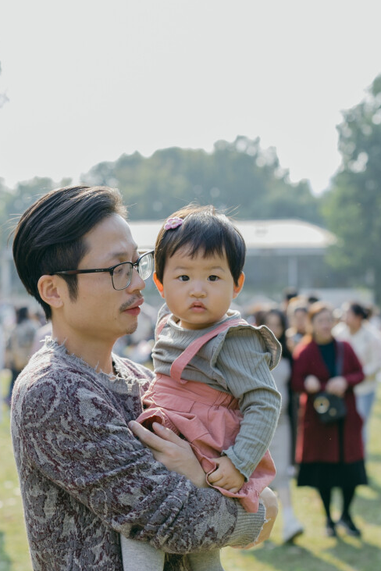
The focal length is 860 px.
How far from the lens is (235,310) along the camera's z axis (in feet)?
7.59

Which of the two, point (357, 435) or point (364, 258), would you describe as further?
point (364, 258)

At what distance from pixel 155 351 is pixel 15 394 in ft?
1.31

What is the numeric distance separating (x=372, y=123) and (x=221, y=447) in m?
54.5

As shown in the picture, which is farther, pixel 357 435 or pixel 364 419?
pixel 364 419

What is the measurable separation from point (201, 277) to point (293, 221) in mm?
74033

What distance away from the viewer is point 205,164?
249ft

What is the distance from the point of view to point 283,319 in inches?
321

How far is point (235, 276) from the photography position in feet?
7.25

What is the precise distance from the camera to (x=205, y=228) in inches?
83.7

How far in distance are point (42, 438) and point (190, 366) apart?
17.1 inches

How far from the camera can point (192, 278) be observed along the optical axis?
2.13 m

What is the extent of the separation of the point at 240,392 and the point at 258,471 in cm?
24

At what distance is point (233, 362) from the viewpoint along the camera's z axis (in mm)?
2041

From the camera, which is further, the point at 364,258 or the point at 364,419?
the point at 364,258

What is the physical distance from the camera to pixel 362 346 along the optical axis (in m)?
10.1

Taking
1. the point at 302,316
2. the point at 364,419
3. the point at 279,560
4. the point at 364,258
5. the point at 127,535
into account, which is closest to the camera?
the point at 127,535

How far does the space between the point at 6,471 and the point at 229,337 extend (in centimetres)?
908

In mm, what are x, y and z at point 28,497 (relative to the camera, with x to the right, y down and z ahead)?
(-359, 470, 1888)

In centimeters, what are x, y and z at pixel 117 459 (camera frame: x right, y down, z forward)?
(-15, 36, 175)

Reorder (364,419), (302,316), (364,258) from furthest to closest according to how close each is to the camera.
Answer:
(364,258), (364,419), (302,316)

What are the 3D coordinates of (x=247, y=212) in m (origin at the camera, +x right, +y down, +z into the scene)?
(5.28, -6.77, 79.58)

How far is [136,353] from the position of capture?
626 inches
